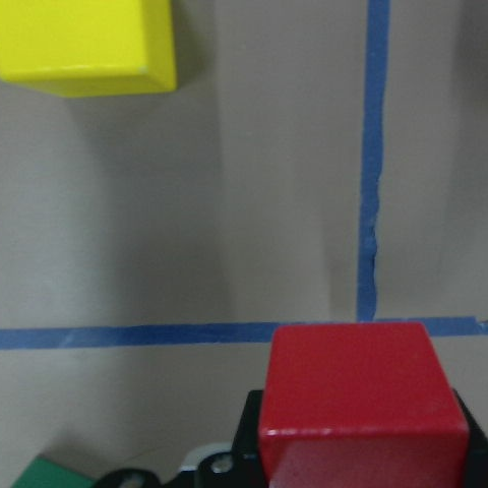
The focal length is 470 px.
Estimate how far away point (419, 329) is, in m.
0.149
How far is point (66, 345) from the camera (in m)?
0.217
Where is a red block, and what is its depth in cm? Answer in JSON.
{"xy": [362, 412], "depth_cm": 11.7}
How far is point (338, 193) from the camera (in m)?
0.213
